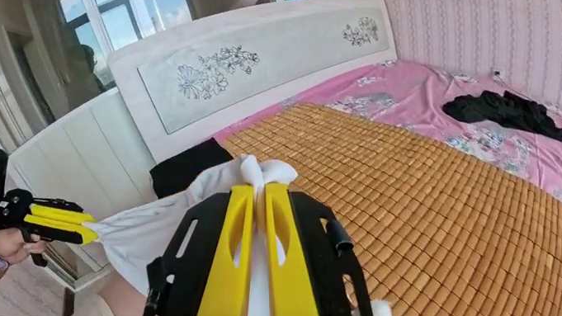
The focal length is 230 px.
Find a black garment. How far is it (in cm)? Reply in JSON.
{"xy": [180, 172], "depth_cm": 86.6}
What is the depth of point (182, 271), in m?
0.07
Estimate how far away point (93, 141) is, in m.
0.99
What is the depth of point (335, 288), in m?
0.07
